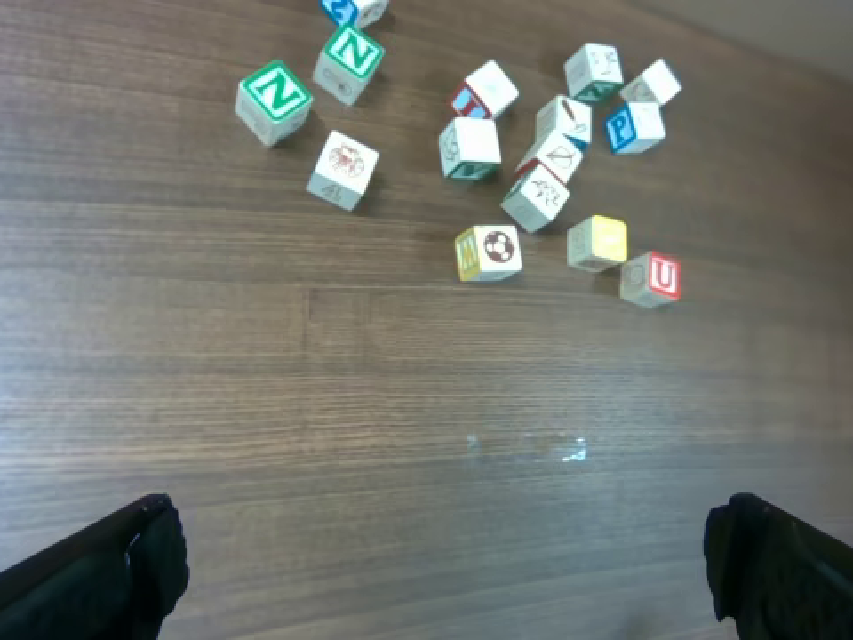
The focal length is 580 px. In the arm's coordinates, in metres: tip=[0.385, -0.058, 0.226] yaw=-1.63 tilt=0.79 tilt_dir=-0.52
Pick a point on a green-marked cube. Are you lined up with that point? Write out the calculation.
Green-marked cube: pixel (471, 146)
Going straight down, the gripper lands at: (270, 476)
Offset right in the picture ≈ 0.105 m
Offset up in the picture ≈ 0.204 m
Picture right, in the arm's axes = (cos(yaw), sin(yaw)) = (cos(-1.63), sin(-1.63)) = (-0.059, -0.998)
Picture up, in the arm's axes = (-sin(yaw), cos(yaw)) = (0.998, -0.059)
Move = offset right * picture right + offset up * picture up = 0.105 * (-0.059, -0.998) + 0.204 * (0.998, -0.059) = (0.197, -0.117) m
Target = tip + move = (0.385, -0.058) + (0.197, -0.117) = (0.582, -0.175) m
Distance to move = sqrt(0.197^2 + (-0.117)^2) = 0.229 m
Lined up (within 0.02 m)? 0.229 >= 0.02, so no
